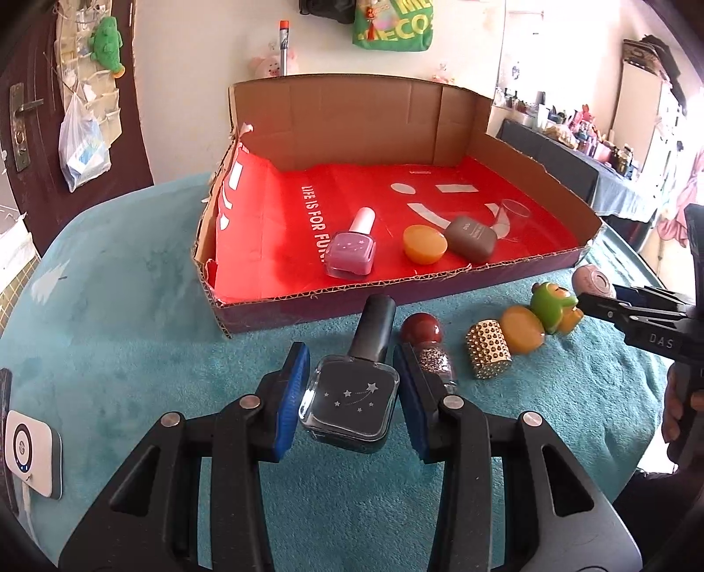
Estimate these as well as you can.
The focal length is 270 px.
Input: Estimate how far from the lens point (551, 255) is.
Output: Depth: 18 cm.
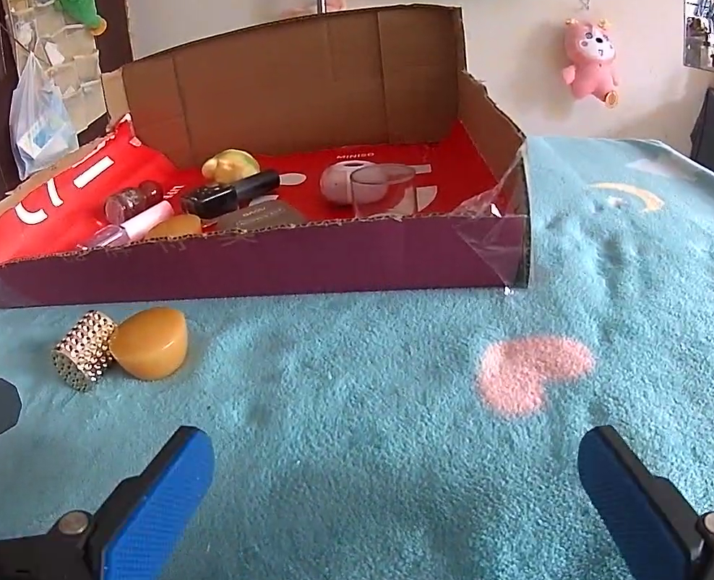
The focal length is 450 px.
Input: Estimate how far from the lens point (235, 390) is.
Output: Depth: 16 cm.
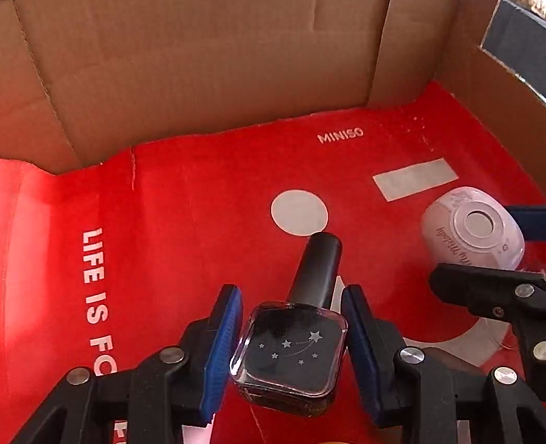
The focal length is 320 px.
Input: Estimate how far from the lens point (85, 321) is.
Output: Depth: 13 cm.
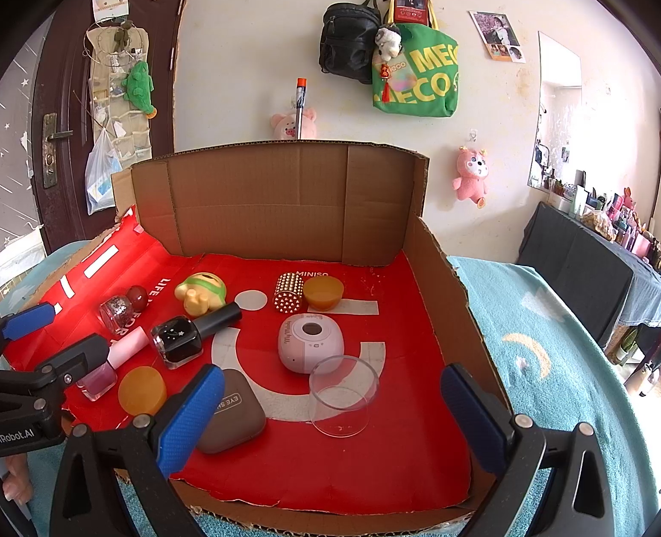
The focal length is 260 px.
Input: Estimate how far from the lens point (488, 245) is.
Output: Depth: 111 cm.
